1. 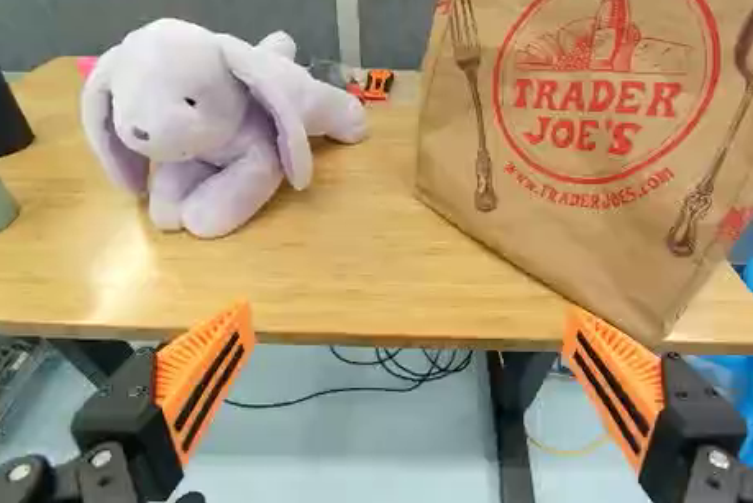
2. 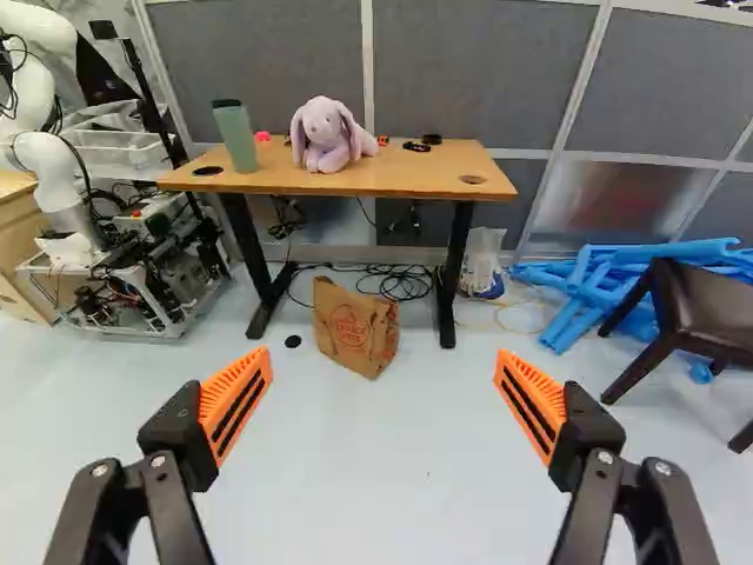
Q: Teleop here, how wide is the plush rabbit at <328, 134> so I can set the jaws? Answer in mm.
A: 204 mm.
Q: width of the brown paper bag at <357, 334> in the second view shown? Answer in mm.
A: 364 mm.
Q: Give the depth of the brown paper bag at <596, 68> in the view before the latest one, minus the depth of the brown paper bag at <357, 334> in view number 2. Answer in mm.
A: -750 mm.
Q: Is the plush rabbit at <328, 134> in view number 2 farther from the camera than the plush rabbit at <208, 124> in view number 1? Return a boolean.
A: True
